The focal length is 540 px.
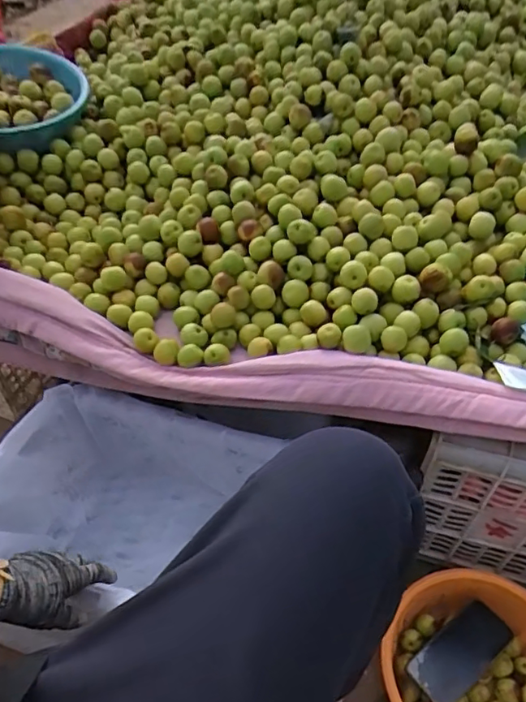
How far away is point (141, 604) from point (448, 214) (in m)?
0.65

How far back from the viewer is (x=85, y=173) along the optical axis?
89.3 centimetres

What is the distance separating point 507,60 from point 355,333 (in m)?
0.75

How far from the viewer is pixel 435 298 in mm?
698

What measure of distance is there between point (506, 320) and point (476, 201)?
0.703ft

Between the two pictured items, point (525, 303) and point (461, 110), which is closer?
point (525, 303)

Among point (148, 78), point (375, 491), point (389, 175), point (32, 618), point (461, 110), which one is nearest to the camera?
point (375, 491)

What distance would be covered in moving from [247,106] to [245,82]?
45 millimetres

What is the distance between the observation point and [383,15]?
95.9 centimetres

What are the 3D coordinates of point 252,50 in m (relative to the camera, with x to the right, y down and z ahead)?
(-0.013, -0.495, 0.997)

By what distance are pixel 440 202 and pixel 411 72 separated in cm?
27.5

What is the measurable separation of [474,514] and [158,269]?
54.6 centimetres

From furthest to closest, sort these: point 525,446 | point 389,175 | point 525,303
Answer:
point 389,175 → point 525,303 → point 525,446

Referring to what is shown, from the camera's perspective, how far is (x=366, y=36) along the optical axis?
93.7 centimetres

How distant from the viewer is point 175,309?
742 millimetres

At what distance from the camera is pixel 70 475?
2.799ft

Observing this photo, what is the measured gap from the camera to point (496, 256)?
2.397ft

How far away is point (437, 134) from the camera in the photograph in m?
0.87

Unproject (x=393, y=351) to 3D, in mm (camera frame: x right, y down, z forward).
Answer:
(161, 3, 661)

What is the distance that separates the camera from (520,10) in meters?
1.21

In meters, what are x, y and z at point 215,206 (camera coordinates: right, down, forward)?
(-0.065, -0.198, 0.808)

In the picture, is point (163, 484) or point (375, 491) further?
point (163, 484)

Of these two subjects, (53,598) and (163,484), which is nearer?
(53,598)
